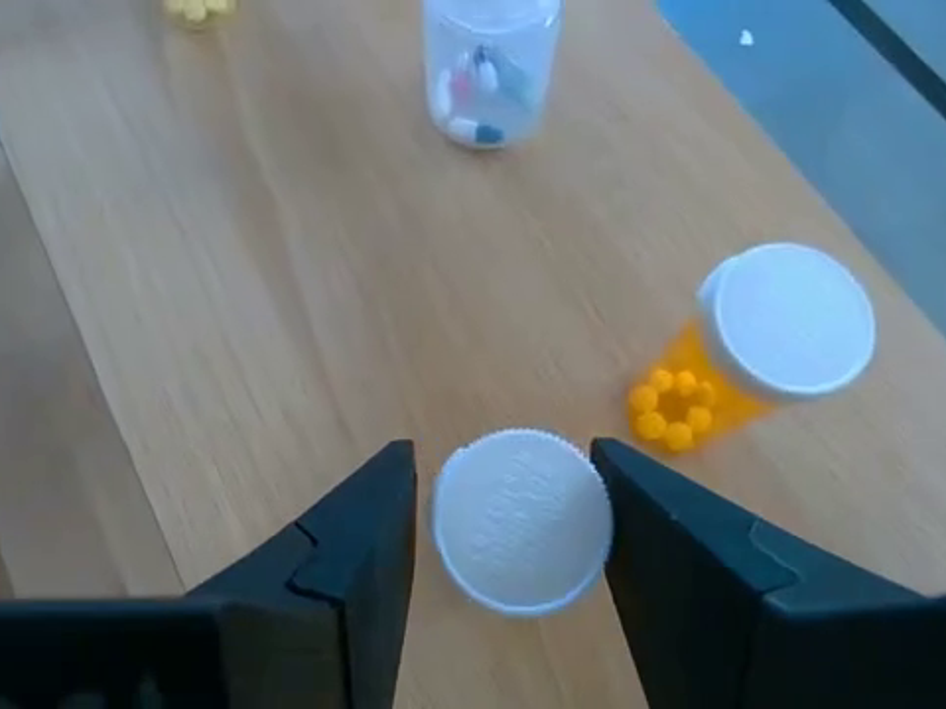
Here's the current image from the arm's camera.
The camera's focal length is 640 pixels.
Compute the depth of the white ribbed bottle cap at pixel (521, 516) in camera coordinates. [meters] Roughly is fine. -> 0.09m
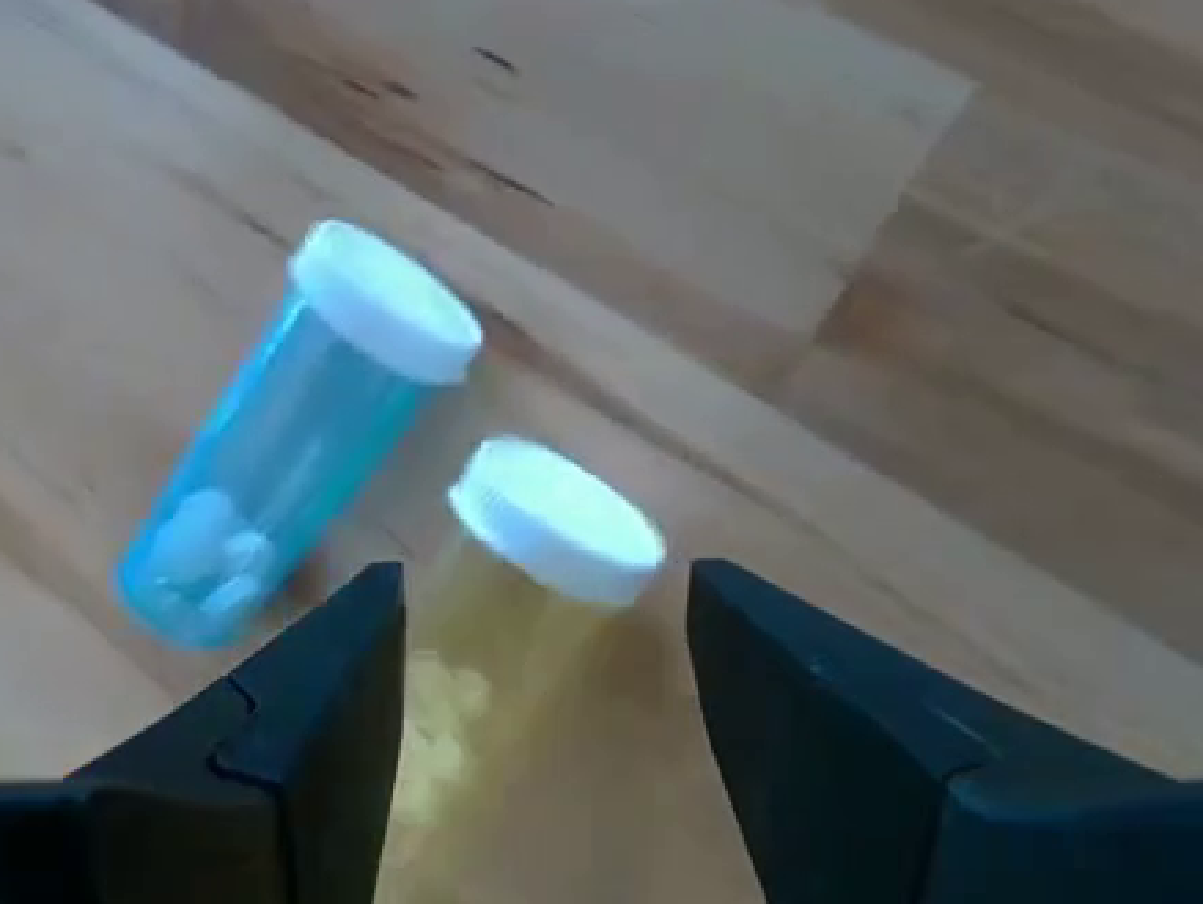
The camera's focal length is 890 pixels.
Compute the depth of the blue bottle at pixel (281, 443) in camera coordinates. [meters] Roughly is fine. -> 0.12m
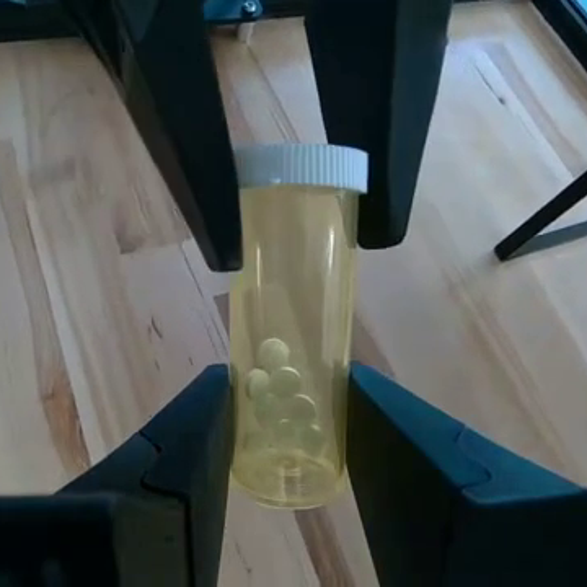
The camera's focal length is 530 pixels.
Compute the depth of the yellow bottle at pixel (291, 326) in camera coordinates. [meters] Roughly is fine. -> 0.09m
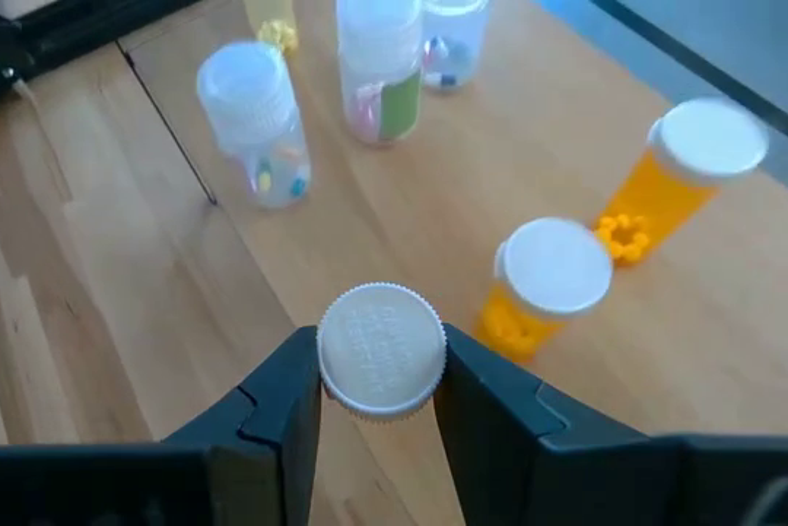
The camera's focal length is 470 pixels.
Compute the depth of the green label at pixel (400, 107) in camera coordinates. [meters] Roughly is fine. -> 0.20m
